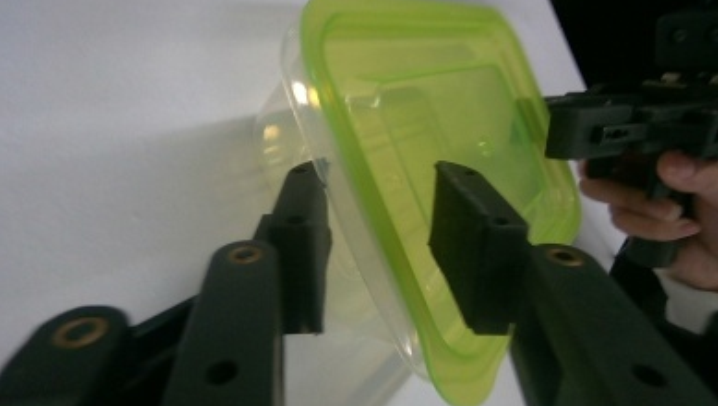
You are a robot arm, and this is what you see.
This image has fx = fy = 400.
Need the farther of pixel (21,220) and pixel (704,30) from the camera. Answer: pixel (704,30)
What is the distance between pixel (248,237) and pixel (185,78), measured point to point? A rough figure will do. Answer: around 54 millimeters
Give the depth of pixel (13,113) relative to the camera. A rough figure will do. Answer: around 92 millimeters
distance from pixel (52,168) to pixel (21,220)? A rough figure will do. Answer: around 14 millimeters
